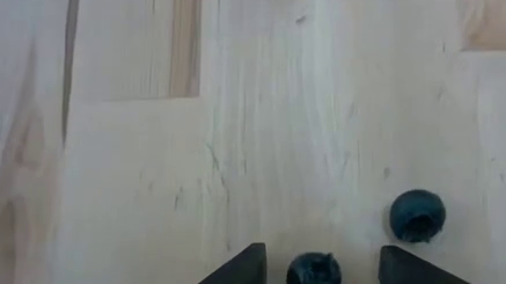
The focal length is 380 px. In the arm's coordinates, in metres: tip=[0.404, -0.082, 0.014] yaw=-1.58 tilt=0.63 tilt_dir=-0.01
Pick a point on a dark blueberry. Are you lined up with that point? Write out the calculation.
Dark blueberry: pixel (314, 272)
Going straight down, the gripper lands at: (325, 260)
Gap right in the picture ≈ -0.004 m
Gap up in the picture ≈ -0.004 m
Picture right, in the arm's axes = (cos(yaw), sin(yaw)) = (cos(-1.58), sin(-1.58)) = (-0.009, -1.000)
Picture up, in the arm's axes = (-sin(yaw), cos(yaw)) = (1.000, -0.009)
Move = gap right · picture right + gap up · picture up = -0.004 · (-0.009, -1.000) + (-0.004) · (1.000, -0.009) = (-0.004, 0.004) m
Goal = tip + move = (0.404, -0.082) + (-0.004, 0.004) = (0.400, -0.078) m
Distance to move = √((-0.004)² + 0.004²) = 0.006 m
Lined up (within 0.02 m)? 0.006 < 0.02, so yes
